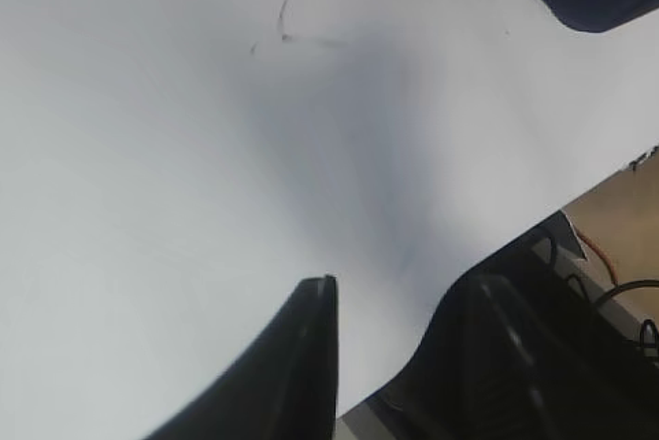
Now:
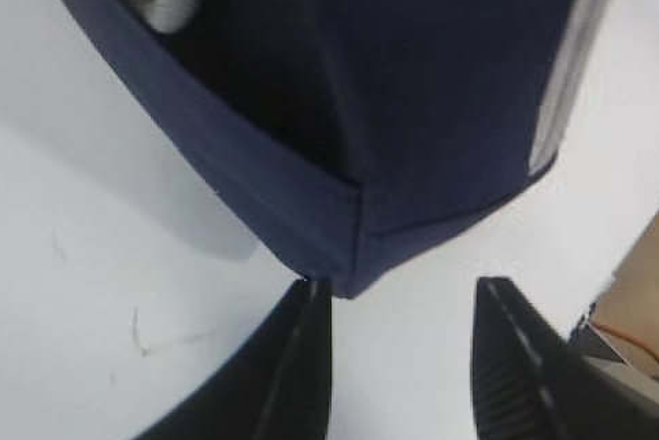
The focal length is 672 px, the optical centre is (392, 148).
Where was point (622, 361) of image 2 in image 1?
[585, 258]
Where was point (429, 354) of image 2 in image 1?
[513, 134]
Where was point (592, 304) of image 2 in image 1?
[656, 147]
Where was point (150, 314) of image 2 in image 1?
[296, 7]
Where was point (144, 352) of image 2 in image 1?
[284, 39]
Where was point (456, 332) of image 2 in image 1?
[541, 125]
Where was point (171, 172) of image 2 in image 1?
out of view
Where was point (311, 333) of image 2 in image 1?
on the gripper
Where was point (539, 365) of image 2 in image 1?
on the gripper
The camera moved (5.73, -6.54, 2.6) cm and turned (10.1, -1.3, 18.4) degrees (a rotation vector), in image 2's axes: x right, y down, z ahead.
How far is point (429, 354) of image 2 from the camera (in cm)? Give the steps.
Match in image 1: (513, 134)
Lens distortion: small
With the camera's turn undone = (513, 134) rotated by (-10.1, 1.3, -18.4) degrees = (538, 211)
Disparity in y = 211 - 354 = -143 px
Pixels from centre = 211 - 148 = 63 px
Depth = (focal length * move down - pixels from centre * move ahead) / disparity = (672 * (-6.54) - 63 * 2.6) / (-143) = (-4394.88 - 163.8) / (-143) = -4558.68 / (-143) = 31.9 cm
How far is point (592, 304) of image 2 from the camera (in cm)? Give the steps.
Match in image 1: (656, 147)
Lens distortion: small
With the camera's turn undone = (656, 147) rotated by (-10.1, 1.3, -18.4) degrees = (680, 177)
Disparity in y = 177 - 304 = -127 px
Pixels from centre = 177 - 148 = 29 px
Depth = (focal length * move down - pixels from centre * move ahead) / disparity = (672 * (-6.54) - 29 * 2.6) / (-127) = (-4394.88 - 75.4) / (-127) = -4470.28 / (-127) = 35.2 cm
